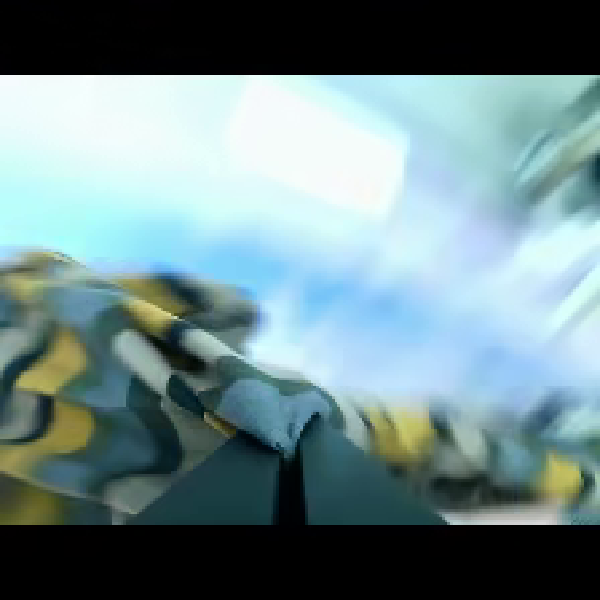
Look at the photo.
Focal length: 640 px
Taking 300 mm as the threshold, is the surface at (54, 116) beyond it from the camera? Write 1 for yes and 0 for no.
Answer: 1
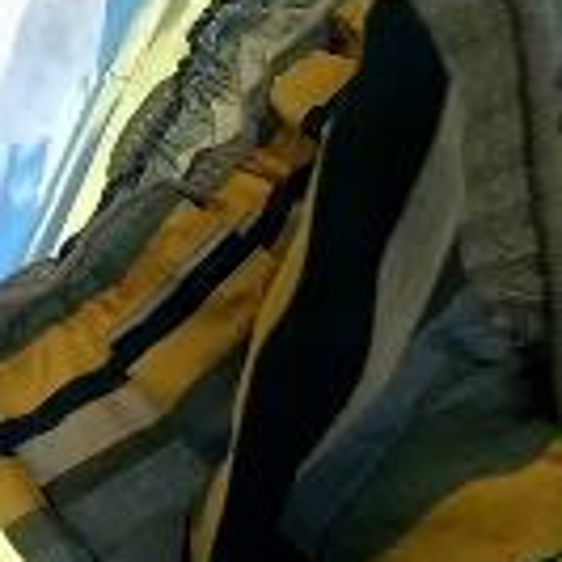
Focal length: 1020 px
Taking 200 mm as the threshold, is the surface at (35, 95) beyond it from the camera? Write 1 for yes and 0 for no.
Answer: 1
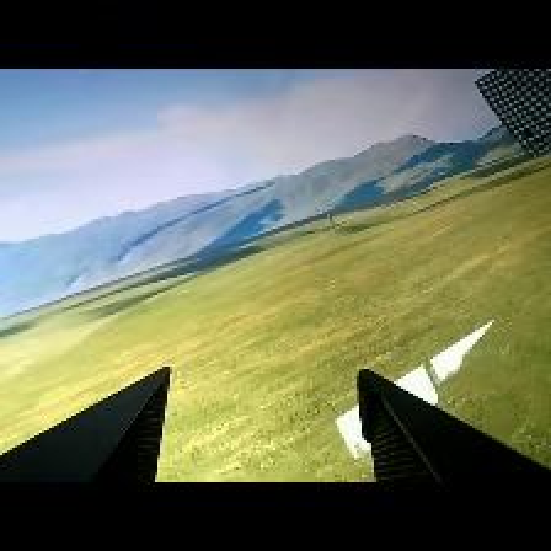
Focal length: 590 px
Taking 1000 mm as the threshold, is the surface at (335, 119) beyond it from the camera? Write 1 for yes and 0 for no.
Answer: 0
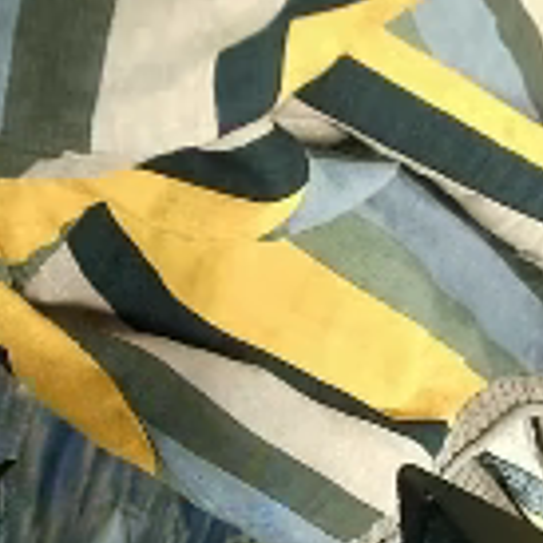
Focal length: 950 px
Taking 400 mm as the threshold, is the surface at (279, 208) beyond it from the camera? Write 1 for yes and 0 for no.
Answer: 0
